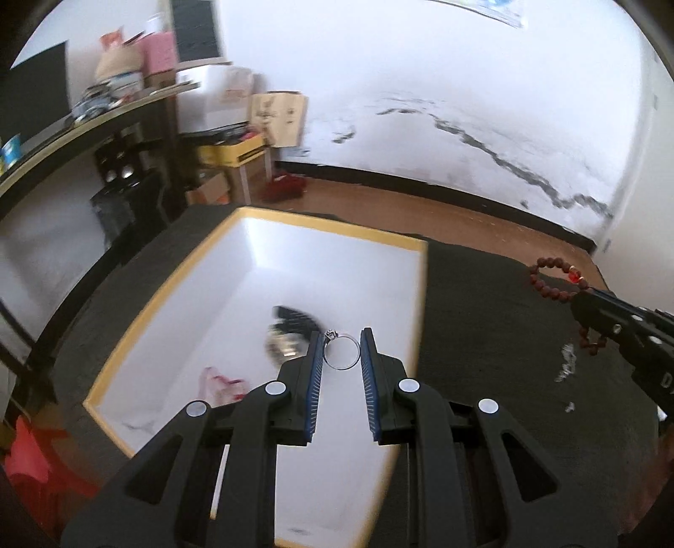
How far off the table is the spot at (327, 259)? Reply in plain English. It's 2.0 inches up.
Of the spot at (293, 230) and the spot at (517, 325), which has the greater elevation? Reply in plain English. It's the spot at (293, 230).
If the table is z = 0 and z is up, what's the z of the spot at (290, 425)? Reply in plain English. Its height is 7.8 inches.
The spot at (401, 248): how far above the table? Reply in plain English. Its height is 3.7 inches.
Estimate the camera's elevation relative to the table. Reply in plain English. The camera is at 11.0 inches.
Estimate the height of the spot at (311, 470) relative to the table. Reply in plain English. It's 0.0 inches up.
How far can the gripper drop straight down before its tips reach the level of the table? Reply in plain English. I'd estimate 6.4 inches.
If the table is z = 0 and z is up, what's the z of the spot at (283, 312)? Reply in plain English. Its height is 0.8 inches.
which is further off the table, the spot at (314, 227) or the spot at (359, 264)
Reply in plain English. The spot at (314, 227) is higher.
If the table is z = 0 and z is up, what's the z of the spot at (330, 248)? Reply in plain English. Its height is 2.7 inches.
